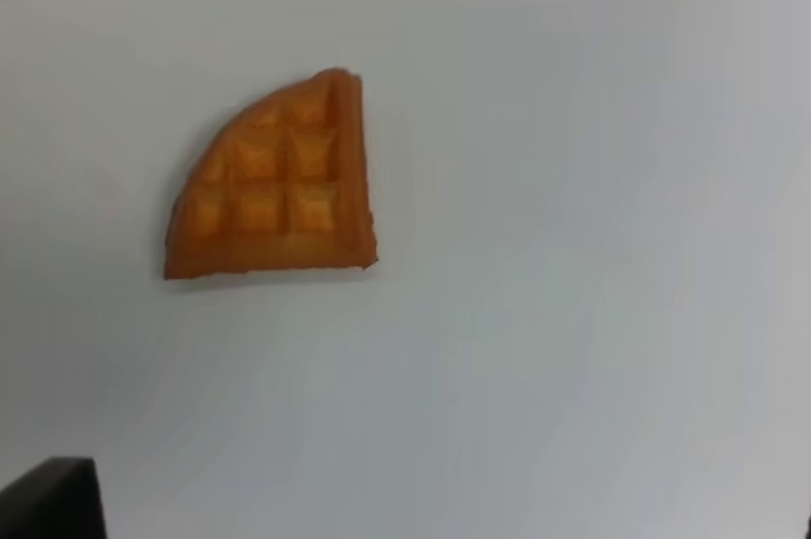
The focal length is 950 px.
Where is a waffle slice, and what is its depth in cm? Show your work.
Location: (269, 183)
Opposite edges: (190, 178), (366, 167)
Size in pixels = sqrt((366 - 190)**2 + (178 - 167)**2) = 176 px
Real size ~ 6.9 cm
Depth = focal length * real size / size in pixels = 950 * 6.9 / 176 = 37.2 cm
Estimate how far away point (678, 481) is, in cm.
38.6
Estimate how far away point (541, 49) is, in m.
0.43
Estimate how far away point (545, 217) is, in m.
0.41
